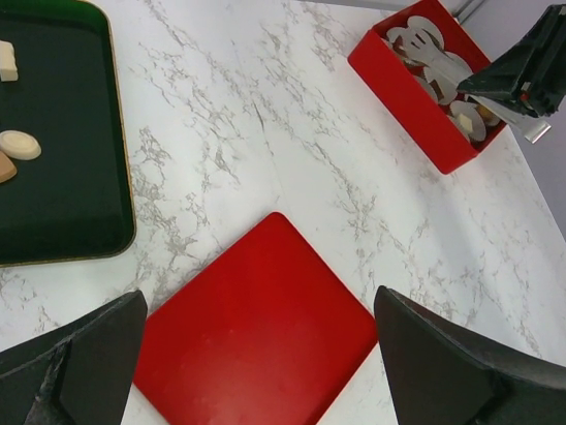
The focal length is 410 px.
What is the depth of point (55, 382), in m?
0.085
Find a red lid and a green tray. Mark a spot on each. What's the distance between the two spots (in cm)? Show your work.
Red lid: at (250, 352), depth: about 42.8 cm
Green tray: at (64, 209), depth: about 40.5 cm
Difference in the image plane: about 23.8 cm
Depth difference = 42.8 - 40.5 = 2.3 cm
Straight-line distance = sqrt(difference in the image plane^2 + depth difference^2) = sqrt(23.8^2 + 2.3^2) = 23.9 cm
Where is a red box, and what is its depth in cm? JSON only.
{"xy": [374, 61], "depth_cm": 60.4}
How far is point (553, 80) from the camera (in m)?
0.440
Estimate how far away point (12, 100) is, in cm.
42.0
